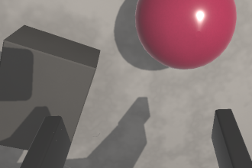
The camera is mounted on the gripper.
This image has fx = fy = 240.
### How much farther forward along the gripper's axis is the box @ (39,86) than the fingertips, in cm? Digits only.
4.4

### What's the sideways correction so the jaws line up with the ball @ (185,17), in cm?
2.6 right

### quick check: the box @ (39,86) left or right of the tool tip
left

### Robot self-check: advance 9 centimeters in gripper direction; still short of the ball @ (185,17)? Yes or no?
No.

